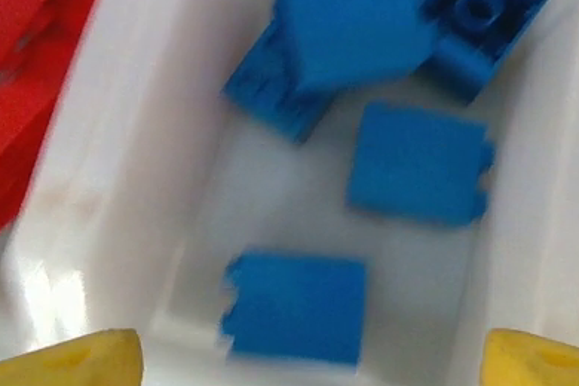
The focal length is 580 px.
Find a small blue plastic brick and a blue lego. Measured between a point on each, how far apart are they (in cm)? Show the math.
Small blue plastic brick: pixel (484, 3), depth ≈ 18.2 cm
Blue lego: pixel (260, 85), depth ≈ 19.7 cm
Offset across the image ≈ 7.6 cm
Depth offset = 19.7 - 18.2 = 1.5 cm
Straight-line distance = √(offset across the image² + depth offset²) = √(7.6² + 1.5²) = 7.7 cm
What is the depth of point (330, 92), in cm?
20.1
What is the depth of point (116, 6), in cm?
15.0
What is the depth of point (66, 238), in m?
0.136
